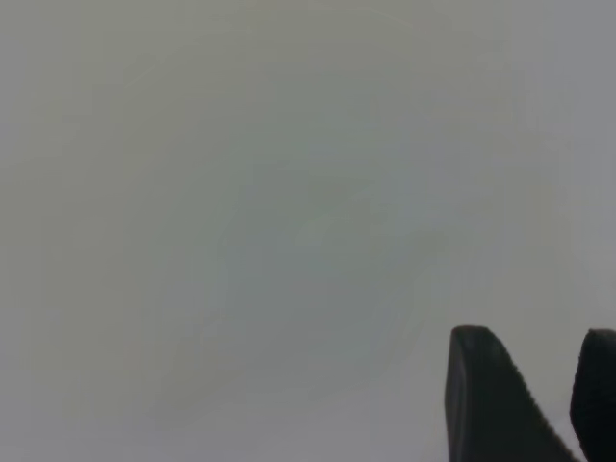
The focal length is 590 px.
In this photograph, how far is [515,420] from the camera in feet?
0.29

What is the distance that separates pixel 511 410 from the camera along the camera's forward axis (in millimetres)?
92

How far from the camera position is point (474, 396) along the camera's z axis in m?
0.10

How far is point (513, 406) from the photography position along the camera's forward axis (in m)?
0.09

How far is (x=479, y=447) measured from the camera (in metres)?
0.08

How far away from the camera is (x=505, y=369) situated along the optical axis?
0.357 feet

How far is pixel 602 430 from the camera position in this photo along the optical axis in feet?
0.39
